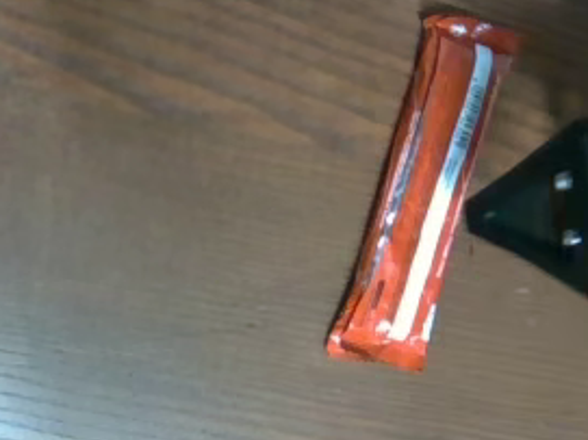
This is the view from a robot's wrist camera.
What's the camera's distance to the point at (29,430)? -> That's 31.5cm.
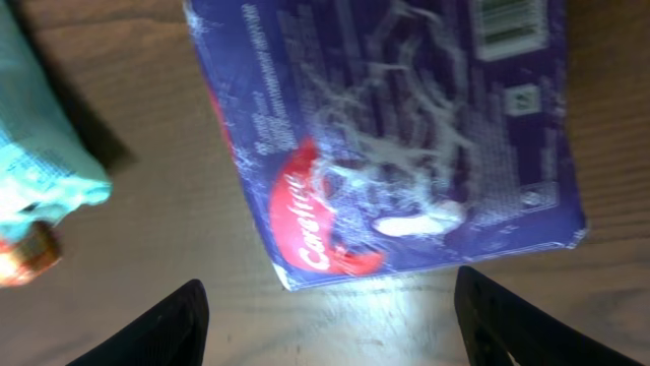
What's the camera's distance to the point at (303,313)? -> That's 21.4cm.
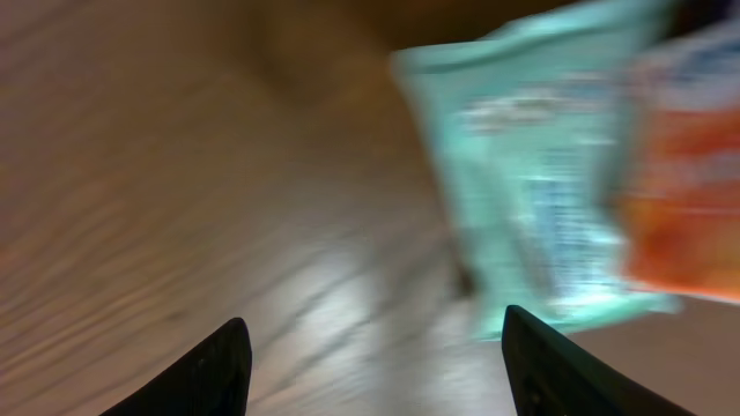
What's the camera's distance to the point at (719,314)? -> That's 18.5cm.
